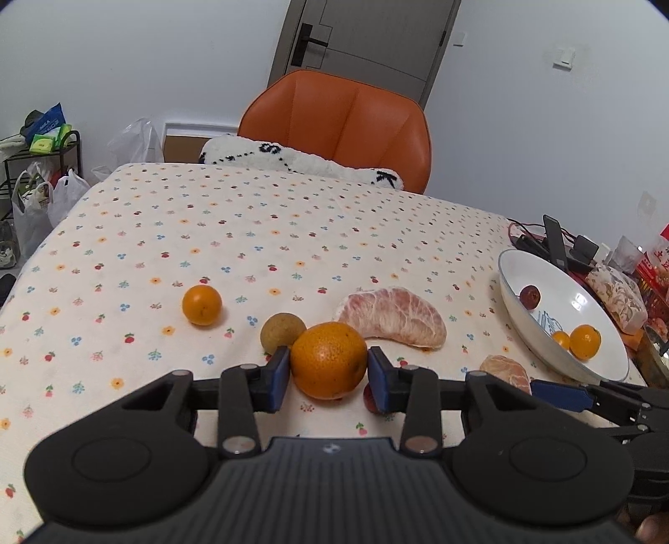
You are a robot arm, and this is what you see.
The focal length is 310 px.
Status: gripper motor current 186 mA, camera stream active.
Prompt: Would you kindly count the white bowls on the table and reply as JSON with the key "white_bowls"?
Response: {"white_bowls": 1}

Prompt: Is the plush cushion at (301, 161) more than 0.33 m from where the picture was taken?
Response: yes

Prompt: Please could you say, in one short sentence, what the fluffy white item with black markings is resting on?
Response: The fluffy white item is on the orange-brown chair behind the table.

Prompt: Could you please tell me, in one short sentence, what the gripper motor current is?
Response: The gripper motor current is 186 mA.

Prompt: Depth reading at the large orange at (328, 360), in meters? Reply in plain English.
Response: 0.143 m or so.

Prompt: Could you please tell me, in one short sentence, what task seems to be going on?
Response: The gripper seems to be picking up a large orange from the table.

